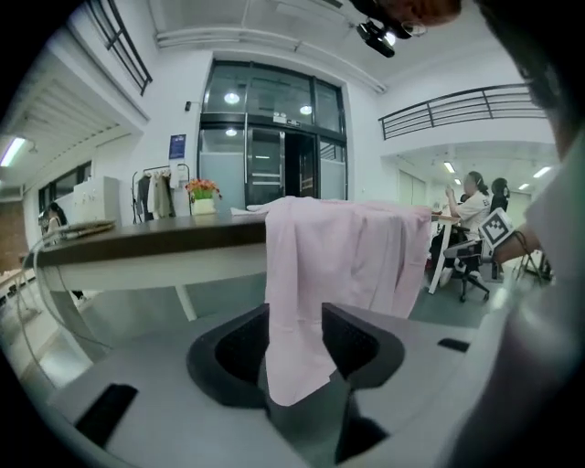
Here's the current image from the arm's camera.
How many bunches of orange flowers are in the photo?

One

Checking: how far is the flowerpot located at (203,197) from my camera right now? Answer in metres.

0.60 metres.

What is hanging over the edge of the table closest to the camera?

A pale pink cloth

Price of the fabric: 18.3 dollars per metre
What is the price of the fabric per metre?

18.3 dollars

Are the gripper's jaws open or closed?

Open

